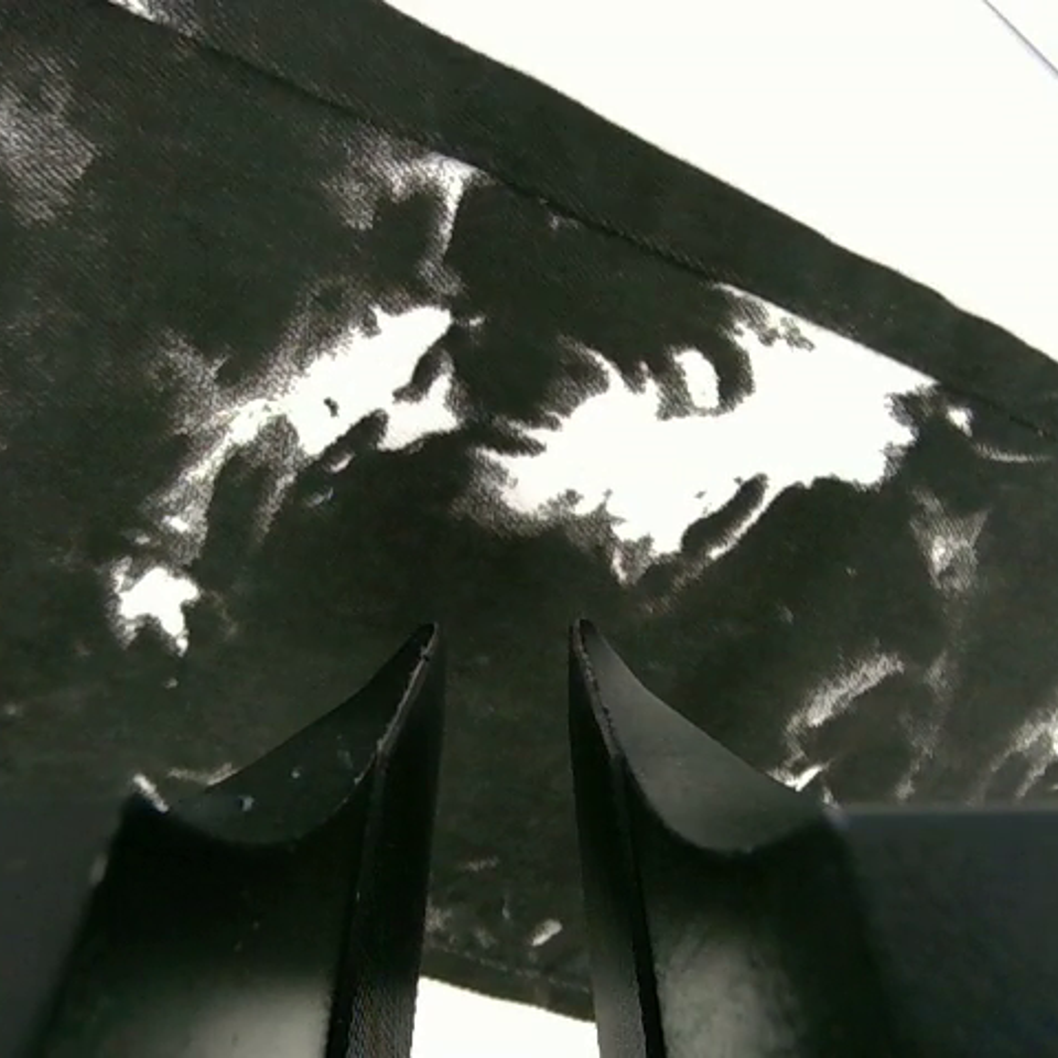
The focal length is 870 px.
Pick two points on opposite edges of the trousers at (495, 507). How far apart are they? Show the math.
True span ≈ 17.5 cm
Edge pixels: (495, 62), (495, 995)
Apparent span = 995 - 62 = 933 px
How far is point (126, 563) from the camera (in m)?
0.142
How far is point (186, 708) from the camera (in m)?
0.150
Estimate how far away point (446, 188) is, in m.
0.138
